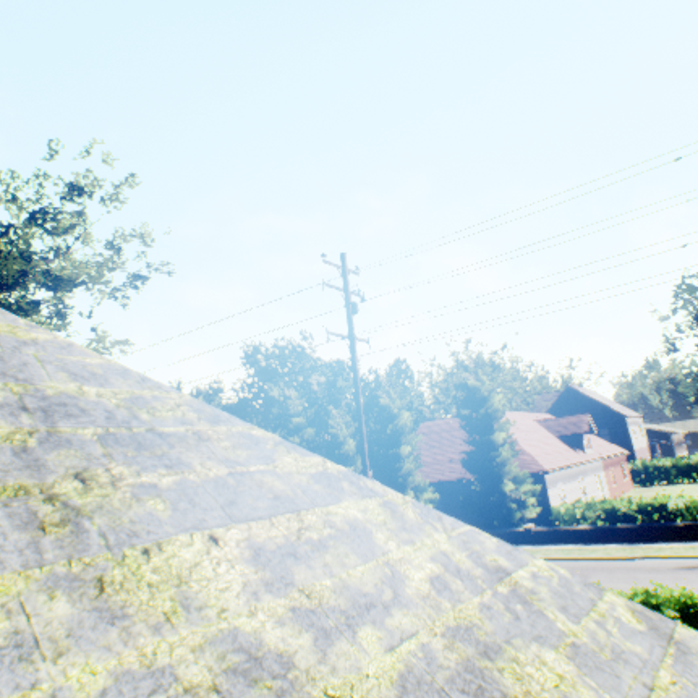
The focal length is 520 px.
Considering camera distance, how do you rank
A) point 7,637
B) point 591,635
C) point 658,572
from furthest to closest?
point 658,572, point 591,635, point 7,637

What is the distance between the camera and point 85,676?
4.41ft

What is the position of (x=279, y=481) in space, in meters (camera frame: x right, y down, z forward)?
(-0.33, 0.62, 2.58)

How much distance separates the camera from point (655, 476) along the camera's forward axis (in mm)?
51476

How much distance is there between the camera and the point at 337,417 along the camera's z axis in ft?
126

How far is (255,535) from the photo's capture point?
212 cm

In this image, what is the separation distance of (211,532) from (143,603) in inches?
17.0

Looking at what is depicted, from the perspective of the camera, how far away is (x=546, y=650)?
7.41 ft

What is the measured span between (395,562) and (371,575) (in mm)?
202

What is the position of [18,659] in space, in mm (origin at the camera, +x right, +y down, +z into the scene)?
(-758, 709, 1311)

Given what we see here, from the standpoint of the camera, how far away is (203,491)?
2.24 metres

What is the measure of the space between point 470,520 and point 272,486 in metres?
34.0

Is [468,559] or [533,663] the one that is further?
[468,559]

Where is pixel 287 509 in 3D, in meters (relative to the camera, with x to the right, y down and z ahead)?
(-0.26, 0.70, 2.39)

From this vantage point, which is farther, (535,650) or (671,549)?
(671,549)

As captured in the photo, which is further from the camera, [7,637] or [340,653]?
[340,653]

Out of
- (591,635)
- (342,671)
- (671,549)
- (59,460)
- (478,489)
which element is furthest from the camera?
(478,489)

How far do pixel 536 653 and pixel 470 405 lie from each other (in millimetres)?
29260

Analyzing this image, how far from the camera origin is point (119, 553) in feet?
5.70

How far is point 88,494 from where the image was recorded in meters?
1.92

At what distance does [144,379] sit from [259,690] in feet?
6.16

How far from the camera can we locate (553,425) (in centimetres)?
4279

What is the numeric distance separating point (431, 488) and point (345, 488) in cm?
3363
